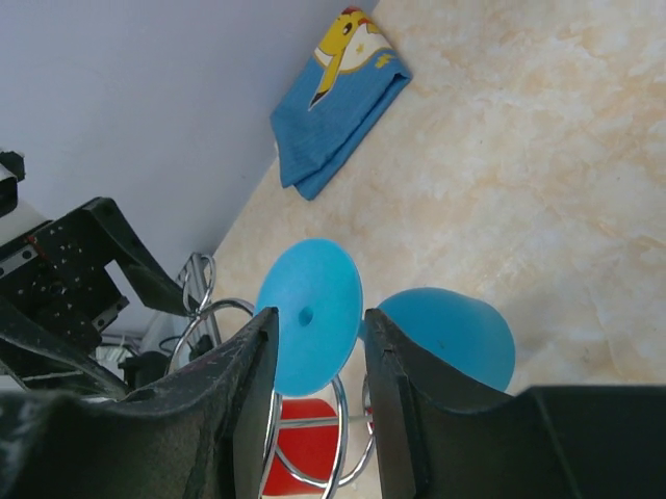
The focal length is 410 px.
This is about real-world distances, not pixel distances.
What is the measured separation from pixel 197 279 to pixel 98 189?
24.8 centimetres

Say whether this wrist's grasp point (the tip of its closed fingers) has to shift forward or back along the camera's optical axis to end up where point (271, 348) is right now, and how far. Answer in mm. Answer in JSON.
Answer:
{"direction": "back", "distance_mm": 31}

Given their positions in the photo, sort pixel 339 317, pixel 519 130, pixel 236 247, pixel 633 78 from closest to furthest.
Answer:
pixel 339 317 → pixel 633 78 → pixel 519 130 → pixel 236 247

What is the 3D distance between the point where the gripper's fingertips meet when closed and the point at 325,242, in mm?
48

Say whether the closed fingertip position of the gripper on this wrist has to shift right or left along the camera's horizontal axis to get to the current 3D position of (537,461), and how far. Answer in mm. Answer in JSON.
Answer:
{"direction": "right", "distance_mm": 22}

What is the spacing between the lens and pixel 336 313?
175mm

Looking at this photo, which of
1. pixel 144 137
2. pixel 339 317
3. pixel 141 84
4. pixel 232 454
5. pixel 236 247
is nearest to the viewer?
pixel 232 454

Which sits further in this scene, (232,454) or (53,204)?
(53,204)

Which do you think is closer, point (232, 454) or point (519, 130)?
point (232, 454)

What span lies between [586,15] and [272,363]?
436mm

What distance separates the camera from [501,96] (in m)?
0.419

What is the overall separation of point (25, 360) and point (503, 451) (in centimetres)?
32.6

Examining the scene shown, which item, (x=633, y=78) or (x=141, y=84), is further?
(x=141, y=84)

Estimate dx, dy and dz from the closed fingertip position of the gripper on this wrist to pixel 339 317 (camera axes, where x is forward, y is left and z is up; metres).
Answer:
(0.024, -0.007, -0.007)

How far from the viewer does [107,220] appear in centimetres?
31.2

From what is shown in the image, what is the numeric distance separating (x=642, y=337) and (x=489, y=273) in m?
0.128

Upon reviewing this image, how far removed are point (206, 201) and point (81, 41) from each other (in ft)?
1.076

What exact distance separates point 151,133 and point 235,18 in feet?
0.757

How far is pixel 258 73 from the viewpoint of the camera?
678mm

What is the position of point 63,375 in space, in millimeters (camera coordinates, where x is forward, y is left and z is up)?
(272, 182, -83)

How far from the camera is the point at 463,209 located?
0.421m

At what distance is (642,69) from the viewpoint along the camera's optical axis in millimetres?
328

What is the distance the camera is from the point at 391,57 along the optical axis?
20.61 inches

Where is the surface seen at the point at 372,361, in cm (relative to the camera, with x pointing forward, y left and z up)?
(12.0, -1.1, -3.2)

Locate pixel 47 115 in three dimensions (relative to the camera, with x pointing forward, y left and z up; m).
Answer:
(0.603, 0.427, 0.205)

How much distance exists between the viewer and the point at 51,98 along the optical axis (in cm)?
59.0

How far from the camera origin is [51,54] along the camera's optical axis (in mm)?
555
